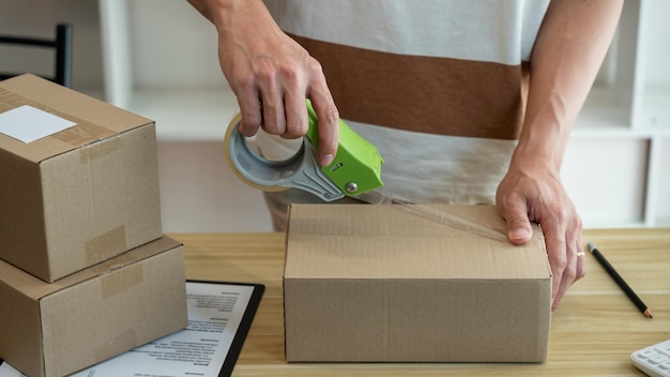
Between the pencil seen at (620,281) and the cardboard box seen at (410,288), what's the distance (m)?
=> 0.33 metres
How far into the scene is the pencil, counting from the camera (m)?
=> 1.70 metres
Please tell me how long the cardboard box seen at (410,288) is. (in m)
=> 0.29 metres
